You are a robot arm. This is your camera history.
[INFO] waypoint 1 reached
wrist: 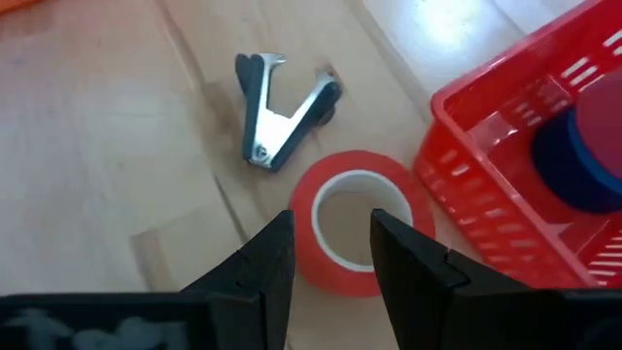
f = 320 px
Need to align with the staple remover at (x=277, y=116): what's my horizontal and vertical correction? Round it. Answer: 3 cm left, 3 cm up
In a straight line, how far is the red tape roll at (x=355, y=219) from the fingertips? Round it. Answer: 5 cm
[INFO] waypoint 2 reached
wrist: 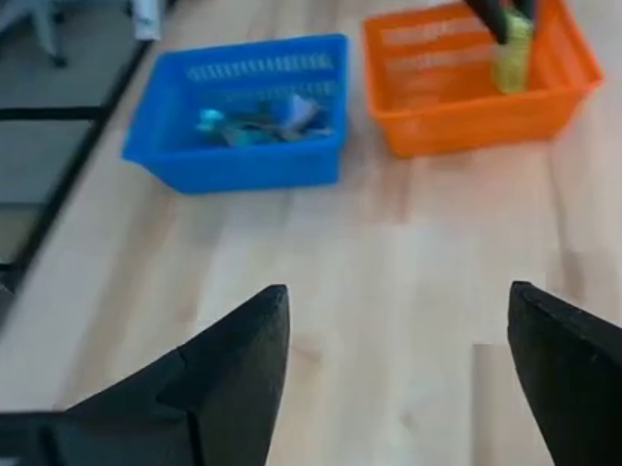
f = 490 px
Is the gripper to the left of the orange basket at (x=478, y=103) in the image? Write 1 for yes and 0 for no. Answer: 1
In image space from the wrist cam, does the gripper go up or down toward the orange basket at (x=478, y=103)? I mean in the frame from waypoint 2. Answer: up
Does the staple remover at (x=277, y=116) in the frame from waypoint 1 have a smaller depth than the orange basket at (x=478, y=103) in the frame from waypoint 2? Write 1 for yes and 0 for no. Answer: 1
